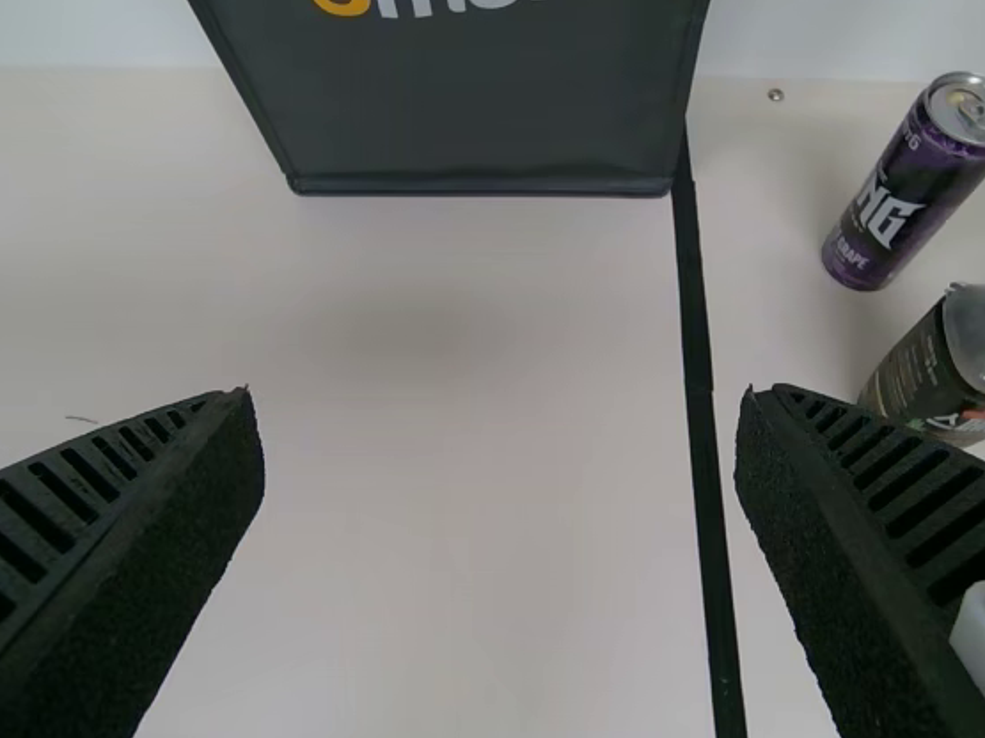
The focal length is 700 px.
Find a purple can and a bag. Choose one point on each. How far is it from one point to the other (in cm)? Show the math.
Purple can: pixel (964, 121), depth ≈ 37.8 cm
Bag: pixel (439, 64), depth ≈ 40.4 cm
Gap across the image ≈ 29.4 cm
Depth gap = 40.4 − 37.8 = 2.6 cm
Distance = √(gap across the image² + depth gap²) = √(29.4² + 2.6²) = 29.5 cm
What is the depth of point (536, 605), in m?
0.41
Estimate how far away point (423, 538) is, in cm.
42.4
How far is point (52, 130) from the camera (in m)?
0.56
